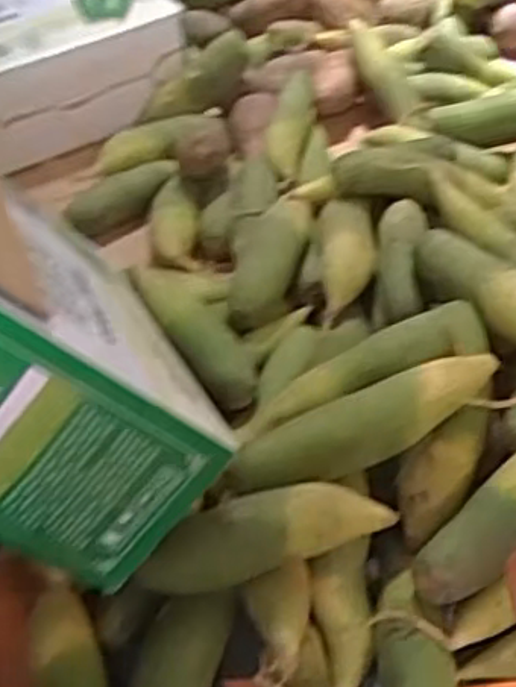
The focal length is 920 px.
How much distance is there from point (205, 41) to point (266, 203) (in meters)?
0.400

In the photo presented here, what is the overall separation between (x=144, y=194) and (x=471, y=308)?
0.557 m

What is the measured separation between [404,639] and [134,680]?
206 millimetres

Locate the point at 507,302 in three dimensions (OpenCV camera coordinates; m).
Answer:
(0.225, -0.036, 0.822)

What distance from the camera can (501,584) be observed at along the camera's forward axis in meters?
0.689

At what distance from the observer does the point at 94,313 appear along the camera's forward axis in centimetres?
63.1

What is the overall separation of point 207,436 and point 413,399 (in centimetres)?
19.3

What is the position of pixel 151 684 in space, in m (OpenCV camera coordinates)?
(-0.080, 0.254, 0.668)

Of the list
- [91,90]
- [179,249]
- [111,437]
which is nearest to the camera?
[111,437]

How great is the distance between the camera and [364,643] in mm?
699

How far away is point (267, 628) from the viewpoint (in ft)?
2.204

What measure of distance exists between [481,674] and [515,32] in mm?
1228

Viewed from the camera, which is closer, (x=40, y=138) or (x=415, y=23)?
(x=40, y=138)

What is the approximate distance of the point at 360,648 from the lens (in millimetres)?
697

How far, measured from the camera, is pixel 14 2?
136.1 centimetres

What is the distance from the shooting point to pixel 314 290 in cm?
102.1

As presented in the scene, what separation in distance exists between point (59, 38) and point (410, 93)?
1.707 feet

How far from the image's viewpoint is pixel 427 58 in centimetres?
145.3

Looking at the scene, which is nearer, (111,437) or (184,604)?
(111,437)

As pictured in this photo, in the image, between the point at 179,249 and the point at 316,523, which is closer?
the point at 316,523

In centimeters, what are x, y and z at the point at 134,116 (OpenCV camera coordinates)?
(-17.5, -32.2, 136.9)

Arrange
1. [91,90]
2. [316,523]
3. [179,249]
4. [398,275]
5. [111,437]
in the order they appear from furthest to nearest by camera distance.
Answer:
[91,90] > [179,249] > [398,275] > [316,523] > [111,437]

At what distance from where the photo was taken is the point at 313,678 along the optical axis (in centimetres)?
67.5
